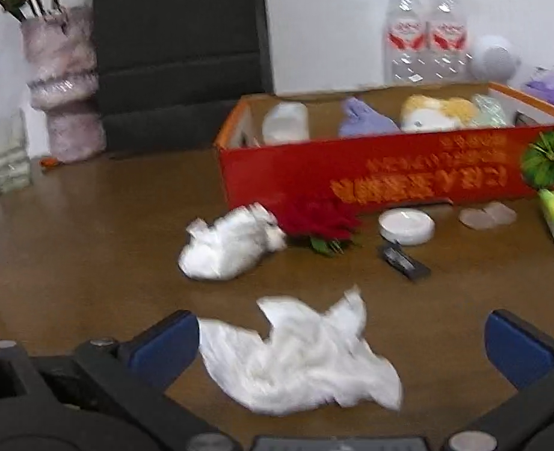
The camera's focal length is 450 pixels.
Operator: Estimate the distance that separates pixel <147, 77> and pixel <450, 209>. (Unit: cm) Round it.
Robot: They're about 46 centimeters apart.
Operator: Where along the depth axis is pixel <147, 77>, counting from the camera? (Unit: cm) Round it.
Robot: The camera is 60 centimeters from pixel <147, 77>.
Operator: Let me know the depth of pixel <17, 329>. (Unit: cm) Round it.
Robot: It's 28 centimeters away.
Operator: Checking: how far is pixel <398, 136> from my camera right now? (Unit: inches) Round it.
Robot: It's 13 inches away.
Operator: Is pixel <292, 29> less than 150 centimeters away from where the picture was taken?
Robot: Yes
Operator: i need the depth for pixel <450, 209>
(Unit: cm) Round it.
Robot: I'd estimate 36 centimeters.
